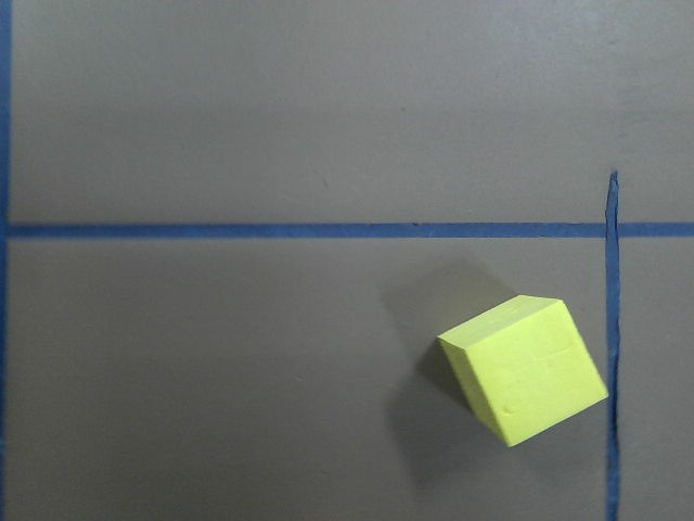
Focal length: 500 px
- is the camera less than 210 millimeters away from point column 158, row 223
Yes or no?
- no
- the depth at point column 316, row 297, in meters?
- around 0.330 meters
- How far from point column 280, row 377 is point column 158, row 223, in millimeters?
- around 127 millimeters
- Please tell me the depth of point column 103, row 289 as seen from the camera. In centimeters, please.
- around 32.2 centimeters
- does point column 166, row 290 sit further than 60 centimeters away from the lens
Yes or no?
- no
